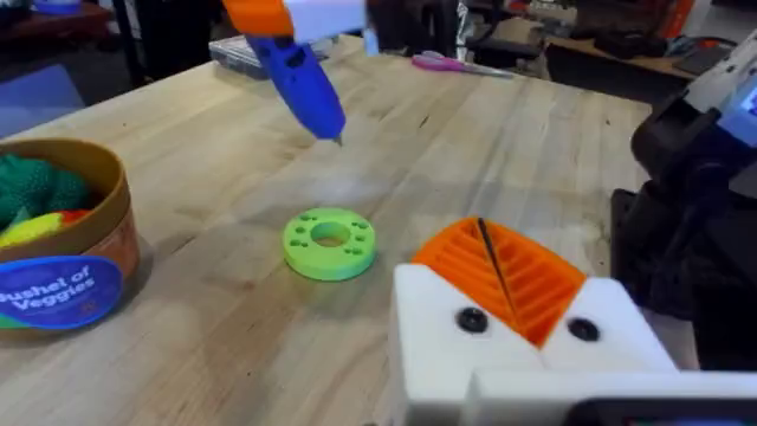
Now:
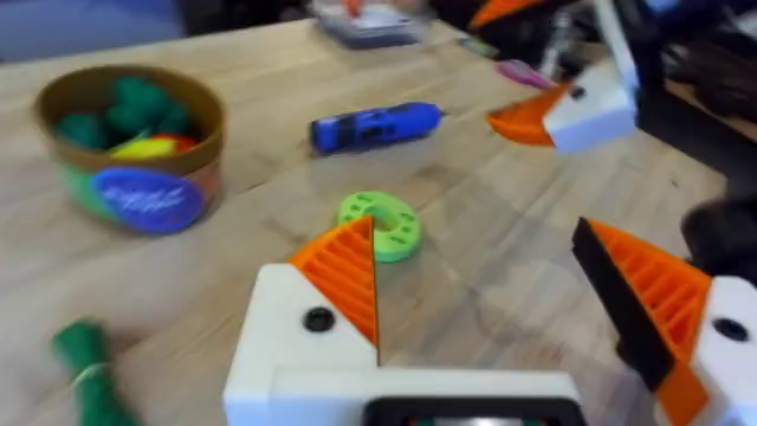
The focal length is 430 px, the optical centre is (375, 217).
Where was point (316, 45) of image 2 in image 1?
[223, 84]
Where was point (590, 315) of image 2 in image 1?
[575, 271]
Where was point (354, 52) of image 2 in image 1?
[264, 81]
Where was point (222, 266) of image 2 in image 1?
[166, 341]
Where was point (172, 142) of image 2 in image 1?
[61, 215]
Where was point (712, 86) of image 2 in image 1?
[610, 34]
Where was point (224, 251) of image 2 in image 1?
[164, 323]
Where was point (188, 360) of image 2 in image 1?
out of view
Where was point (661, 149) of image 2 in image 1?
[586, 96]
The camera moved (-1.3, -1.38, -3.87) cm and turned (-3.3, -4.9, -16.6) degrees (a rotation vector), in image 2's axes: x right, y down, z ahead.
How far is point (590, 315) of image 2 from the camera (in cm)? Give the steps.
In image 1: (575, 271)
Lens distortion: small
Corrected for the turn = (575, 271) rotated by (3.3, 4.9, 16.6) degrees = (598, 310)
Shift in x = 598 − 590 = 8 px, too small to triangulate
Estimated depth ≈ 46.3 cm
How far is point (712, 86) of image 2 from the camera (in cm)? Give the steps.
In image 1: (610, 34)
Lens distortion: small
Corrected for the turn = (610, 34) rotated by (3.3, 4.9, 16.6) degrees = (717, 80)
Shift in y = 80 − 86 = -6 px, too small to triangulate
Estimated depth ≈ 172.0 cm
